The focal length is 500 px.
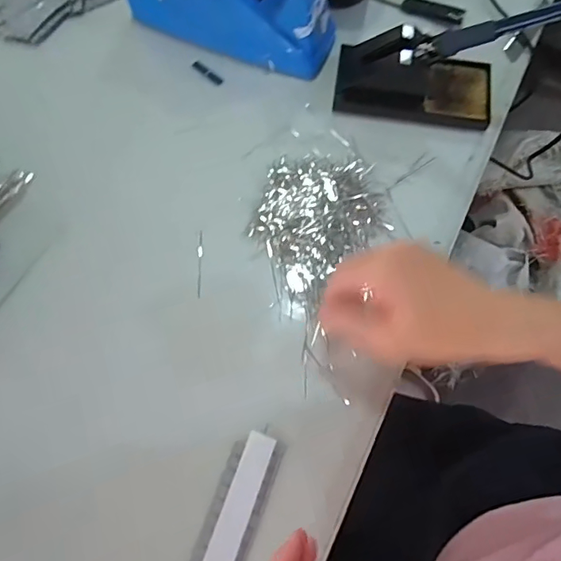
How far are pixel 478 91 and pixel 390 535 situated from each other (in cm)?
48.7

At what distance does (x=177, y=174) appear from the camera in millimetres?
483

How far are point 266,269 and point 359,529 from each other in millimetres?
321

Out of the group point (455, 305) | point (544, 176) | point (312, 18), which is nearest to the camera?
point (455, 305)

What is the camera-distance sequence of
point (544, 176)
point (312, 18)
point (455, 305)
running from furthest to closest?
1. point (544, 176)
2. point (312, 18)
3. point (455, 305)

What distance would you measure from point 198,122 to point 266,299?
196 mm

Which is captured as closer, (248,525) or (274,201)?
(248,525)

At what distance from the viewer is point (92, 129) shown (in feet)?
1.662

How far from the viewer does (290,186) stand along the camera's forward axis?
46.9cm

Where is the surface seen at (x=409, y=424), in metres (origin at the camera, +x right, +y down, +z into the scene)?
(0.155, 0.168, 0.601)

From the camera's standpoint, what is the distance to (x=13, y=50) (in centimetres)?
53.2

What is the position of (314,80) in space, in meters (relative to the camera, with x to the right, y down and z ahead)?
(0.036, -0.212, 0.507)

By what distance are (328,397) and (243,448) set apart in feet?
0.252

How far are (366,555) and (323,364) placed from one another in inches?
10.58

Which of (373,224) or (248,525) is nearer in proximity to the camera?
(248,525)

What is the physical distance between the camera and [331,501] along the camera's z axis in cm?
39.6

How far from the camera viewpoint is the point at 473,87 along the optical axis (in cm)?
48.1

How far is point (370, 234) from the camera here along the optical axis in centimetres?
45.5

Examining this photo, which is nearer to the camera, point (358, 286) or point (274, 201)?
point (358, 286)

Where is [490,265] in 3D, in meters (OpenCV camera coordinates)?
(0.351, -0.026, 0.798)

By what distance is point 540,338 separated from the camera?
32.8 centimetres

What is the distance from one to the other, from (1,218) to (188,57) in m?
0.239

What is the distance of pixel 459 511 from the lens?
22.32 inches
